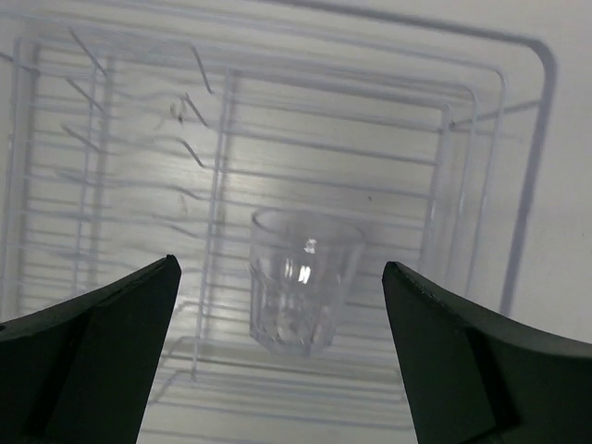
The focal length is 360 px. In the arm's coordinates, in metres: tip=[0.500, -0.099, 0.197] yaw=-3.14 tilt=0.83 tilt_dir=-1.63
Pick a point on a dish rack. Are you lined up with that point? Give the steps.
Dish rack: at (165, 119)
Spot straight below the gripper: (275, 232)
Gap right in the picture: about -0.099 m
Gap up in the picture: about 0.098 m
Picture right, in the arm's axes = (cos(yaw), sin(yaw)) = (cos(-3.14), sin(-3.14)) = (-1.000, -0.002)
Picture up, in the arm's axes = (-sin(yaw), cos(yaw)) = (0.002, -1.000)
Move = gap right * picture right + gap up * picture up = -0.099 * (-1.000, -0.002) + 0.098 * (0.002, -1.000) = (0.099, -0.098) m
Target = tip + move = (0.500, -0.099) + (0.099, -0.098) = (0.599, -0.197) m
Length of the move = sqrt(0.099^2 + (-0.098)^2) = 0.139 m
Lined up (within 0.02 m)? 0.139 >= 0.02, so no
